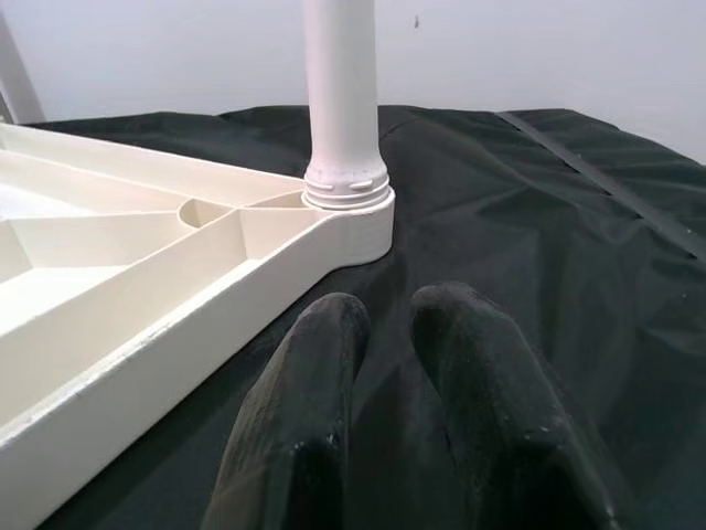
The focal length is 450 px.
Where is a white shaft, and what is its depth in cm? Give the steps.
Pixel: (346, 173)
Edge pixels: (310, 104), (376, 104)
Span in pixels = 376 - 310 = 66 px
Physical span ≈ 3.2 cm
Distance = focal length * physical span / span in pixels = 450 * 3.2 / 66 = 21.8 cm
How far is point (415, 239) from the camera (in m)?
0.259
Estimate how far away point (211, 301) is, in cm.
15.4
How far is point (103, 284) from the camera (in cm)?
16.0
